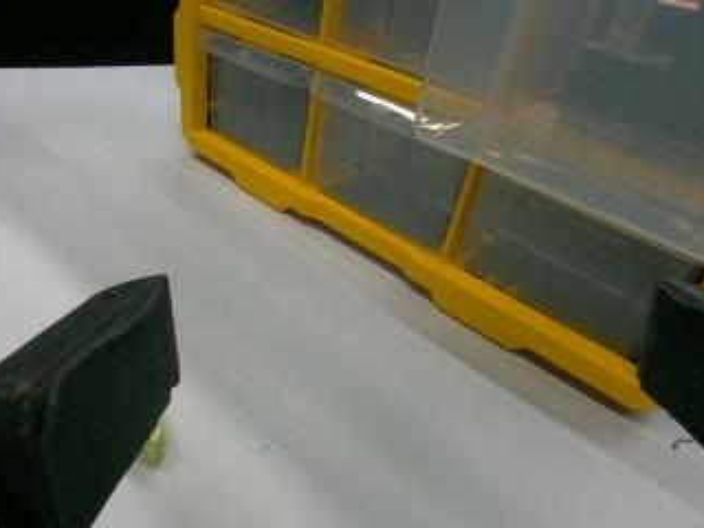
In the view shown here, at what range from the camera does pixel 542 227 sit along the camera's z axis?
0.250 metres

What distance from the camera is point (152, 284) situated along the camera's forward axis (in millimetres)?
84

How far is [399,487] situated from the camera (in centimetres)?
19.1

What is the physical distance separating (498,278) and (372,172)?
0.104 metres

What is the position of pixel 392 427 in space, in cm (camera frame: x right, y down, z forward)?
(1.9, 7.4, 21.5)

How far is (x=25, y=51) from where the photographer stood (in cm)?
56.1

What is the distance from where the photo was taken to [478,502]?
0.191 metres

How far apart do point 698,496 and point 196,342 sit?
0.244 meters

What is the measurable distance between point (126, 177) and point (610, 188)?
32.9 cm

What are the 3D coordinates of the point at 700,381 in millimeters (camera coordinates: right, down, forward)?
(57, 19, 76)

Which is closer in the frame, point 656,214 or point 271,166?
point 656,214

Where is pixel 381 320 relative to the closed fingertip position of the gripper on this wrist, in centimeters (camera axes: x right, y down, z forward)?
(0.5, 2.6, 16.6)

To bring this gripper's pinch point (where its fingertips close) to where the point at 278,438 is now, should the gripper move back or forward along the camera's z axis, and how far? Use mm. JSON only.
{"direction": "forward", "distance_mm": 88}

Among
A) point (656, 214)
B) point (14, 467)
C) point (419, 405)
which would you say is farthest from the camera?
point (419, 405)

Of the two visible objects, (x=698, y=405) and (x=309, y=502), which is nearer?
(x=698, y=405)

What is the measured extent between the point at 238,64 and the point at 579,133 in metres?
0.247

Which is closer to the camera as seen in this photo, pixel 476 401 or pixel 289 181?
pixel 476 401

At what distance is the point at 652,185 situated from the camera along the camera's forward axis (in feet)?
0.621

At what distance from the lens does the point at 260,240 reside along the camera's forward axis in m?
0.326

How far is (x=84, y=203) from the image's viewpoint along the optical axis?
32.7cm

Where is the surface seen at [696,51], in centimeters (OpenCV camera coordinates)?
(12.4, -7.6, 16.7)

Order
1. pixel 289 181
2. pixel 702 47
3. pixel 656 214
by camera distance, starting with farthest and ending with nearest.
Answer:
pixel 289 181 > pixel 656 214 > pixel 702 47

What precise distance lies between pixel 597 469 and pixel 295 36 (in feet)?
0.998

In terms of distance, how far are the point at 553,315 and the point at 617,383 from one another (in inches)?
1.83

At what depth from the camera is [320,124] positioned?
32.4cm

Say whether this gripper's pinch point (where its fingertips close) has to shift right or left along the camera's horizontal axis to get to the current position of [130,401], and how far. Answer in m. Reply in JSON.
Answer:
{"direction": "left", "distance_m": 0.046}

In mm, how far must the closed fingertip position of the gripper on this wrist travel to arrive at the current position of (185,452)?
128
